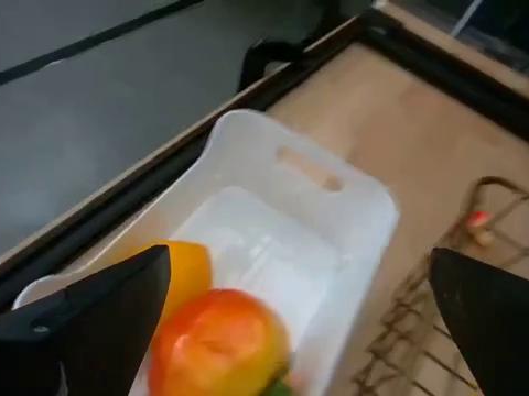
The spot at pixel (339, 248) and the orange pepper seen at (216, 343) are 15.0 cm apart.
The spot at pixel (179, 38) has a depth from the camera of 185.1 cm.
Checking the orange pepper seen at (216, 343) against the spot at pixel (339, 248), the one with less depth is the orange pepper seen at (216, 343).
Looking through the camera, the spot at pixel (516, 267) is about 33.8 cm away.
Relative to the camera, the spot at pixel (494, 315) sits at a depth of 7.9 cm.
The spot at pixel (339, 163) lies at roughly 25.6 cm from the camera.
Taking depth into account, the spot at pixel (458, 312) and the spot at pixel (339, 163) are 17.3 cm apart.
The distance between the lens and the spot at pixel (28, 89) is 143.4 cm.
